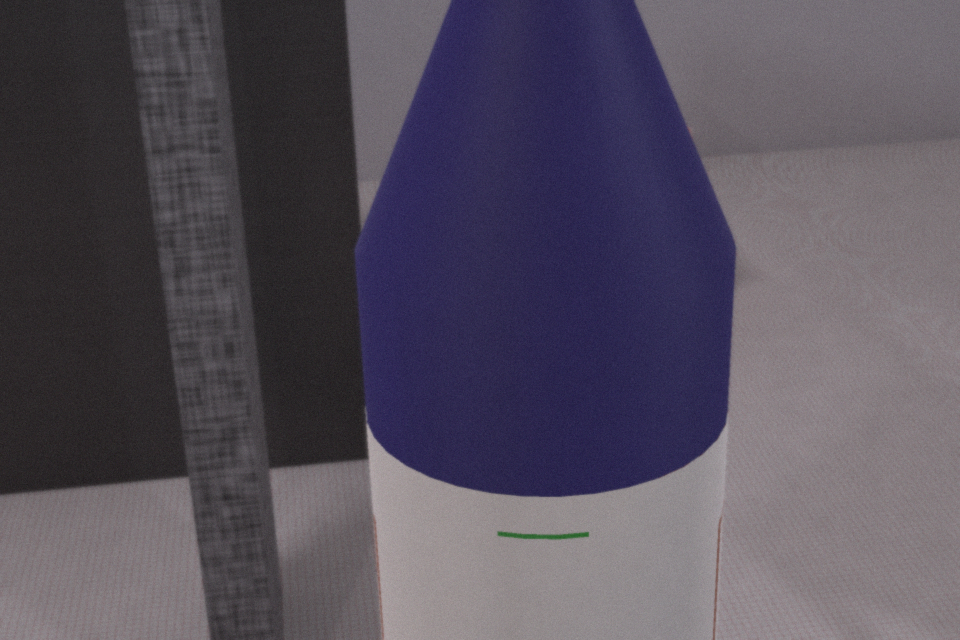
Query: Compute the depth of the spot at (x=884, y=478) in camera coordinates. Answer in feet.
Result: 6.8 feet
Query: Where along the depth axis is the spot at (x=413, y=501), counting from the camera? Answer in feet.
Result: 0.9 feet
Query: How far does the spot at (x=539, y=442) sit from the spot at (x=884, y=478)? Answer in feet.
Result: 6.3 feet
